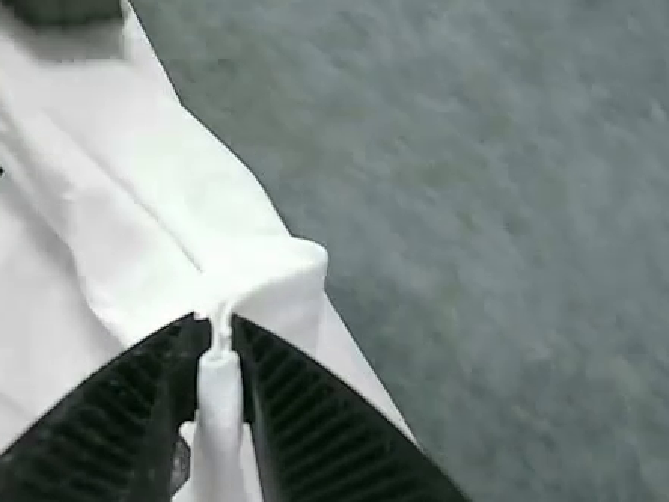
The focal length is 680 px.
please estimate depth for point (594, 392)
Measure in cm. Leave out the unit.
24.8
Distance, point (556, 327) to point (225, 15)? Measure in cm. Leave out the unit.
16.4
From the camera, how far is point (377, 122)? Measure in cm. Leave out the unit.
25.4
